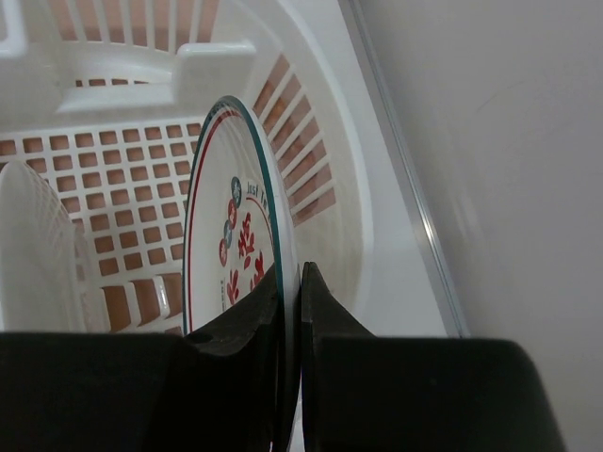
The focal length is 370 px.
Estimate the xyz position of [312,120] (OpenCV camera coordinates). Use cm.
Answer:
(0.2, -9.2, 33.0)

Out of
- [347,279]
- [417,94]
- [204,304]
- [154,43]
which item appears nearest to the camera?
[204,304]

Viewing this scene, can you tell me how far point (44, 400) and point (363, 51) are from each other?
60.8 cm

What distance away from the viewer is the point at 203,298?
252mm

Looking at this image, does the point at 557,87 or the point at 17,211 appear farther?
the point at 557,87

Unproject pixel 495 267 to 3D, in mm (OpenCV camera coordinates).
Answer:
(243, 59, 483)

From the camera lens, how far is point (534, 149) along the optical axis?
405 mm

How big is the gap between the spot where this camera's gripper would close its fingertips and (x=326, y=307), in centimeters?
5.5

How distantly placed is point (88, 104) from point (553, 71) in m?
0.46

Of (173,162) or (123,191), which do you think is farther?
(173,162)

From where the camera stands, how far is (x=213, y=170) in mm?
223

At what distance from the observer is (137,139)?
1.269ft

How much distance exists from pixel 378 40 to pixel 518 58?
0.815 feet

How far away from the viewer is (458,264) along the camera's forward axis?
52.5 cm

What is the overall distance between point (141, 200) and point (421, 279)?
350 mm

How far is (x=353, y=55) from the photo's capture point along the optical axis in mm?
533

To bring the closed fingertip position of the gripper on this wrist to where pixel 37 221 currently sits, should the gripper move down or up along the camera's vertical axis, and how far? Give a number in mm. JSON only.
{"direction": "up", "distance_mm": 20}

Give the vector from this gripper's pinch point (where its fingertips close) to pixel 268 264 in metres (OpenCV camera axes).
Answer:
(-0.013, -0.001, 0.015)

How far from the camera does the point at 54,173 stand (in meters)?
0.35

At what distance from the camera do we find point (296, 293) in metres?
0.11

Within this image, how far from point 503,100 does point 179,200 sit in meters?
0.38

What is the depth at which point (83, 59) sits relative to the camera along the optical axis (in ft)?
1.23

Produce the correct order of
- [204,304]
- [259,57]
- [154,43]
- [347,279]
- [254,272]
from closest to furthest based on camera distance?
[254,272] < [204,304] < [347,279] < [259,57] < [154,43]

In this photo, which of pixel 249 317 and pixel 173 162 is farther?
pixel 173 162

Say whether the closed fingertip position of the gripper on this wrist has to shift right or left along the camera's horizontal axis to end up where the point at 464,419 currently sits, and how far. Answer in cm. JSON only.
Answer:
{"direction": "right", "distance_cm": 1.8}

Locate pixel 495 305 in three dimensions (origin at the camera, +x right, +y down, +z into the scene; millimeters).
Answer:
(249, 111, 493)

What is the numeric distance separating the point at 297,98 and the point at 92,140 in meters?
0.21
